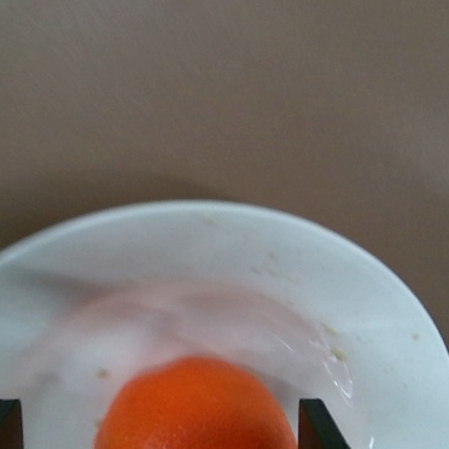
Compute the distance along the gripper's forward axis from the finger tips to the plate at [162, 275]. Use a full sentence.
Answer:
The plate at [162, 275] lies ahead of the gripper tips, along the gripper axis, by 0.3 inches.
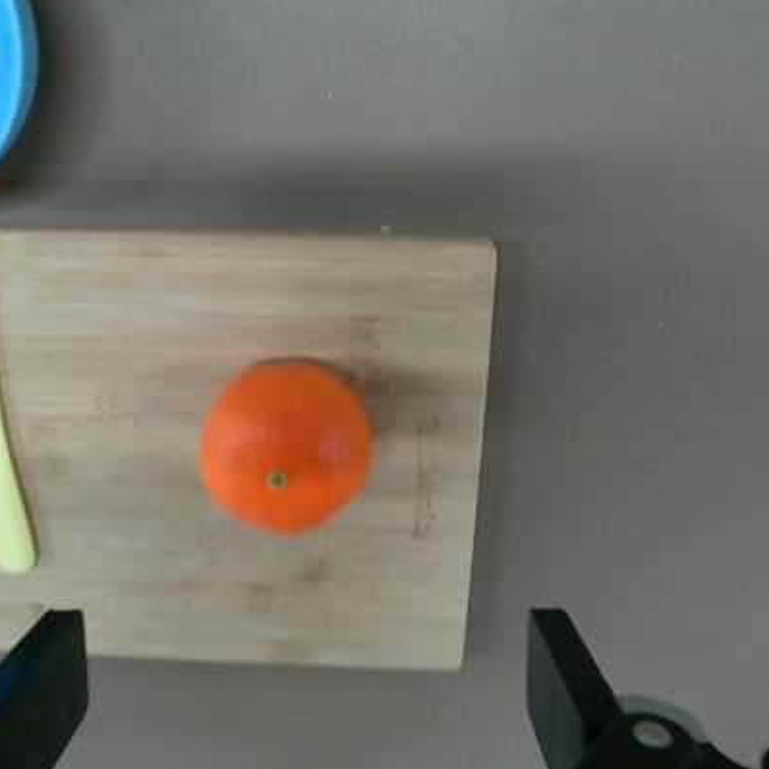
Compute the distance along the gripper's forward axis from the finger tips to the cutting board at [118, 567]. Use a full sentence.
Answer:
The cutting board at [118, 567] lies ahead of the gripper tips, along the gripper axis, by 8.8 inches.
